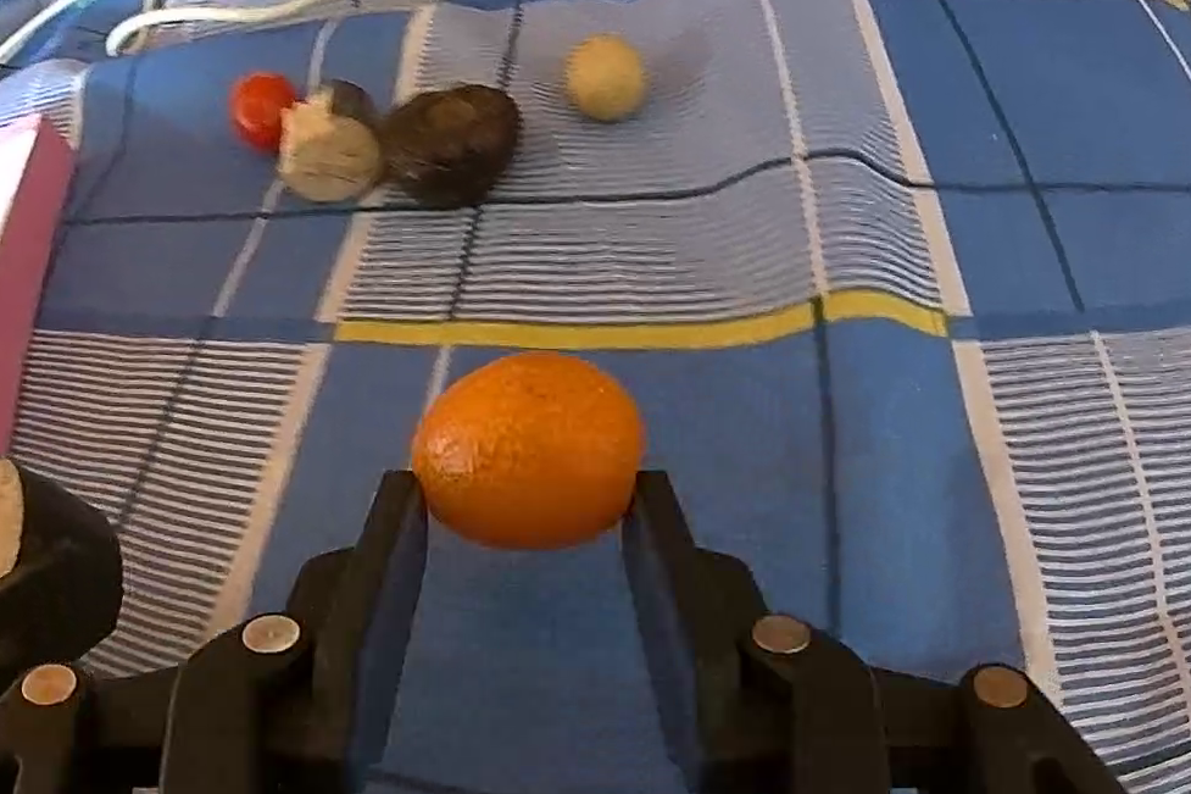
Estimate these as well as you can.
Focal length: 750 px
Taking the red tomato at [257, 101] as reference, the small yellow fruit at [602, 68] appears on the right side in the photo.
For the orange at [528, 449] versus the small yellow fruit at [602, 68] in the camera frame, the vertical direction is down.
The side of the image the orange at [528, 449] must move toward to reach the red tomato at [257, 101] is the left.
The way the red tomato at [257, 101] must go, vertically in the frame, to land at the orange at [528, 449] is down.
